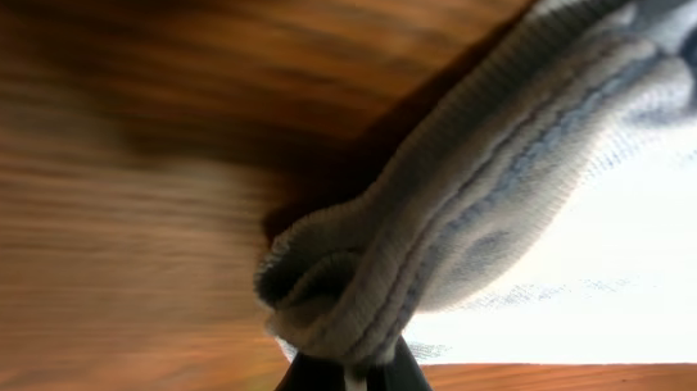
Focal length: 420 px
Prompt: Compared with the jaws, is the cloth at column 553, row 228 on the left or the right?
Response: I'm going with right.

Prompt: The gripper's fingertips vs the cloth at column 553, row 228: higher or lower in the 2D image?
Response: The gripper's fingertips are lower in the 2D image.

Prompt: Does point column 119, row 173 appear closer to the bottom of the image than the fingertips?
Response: No.

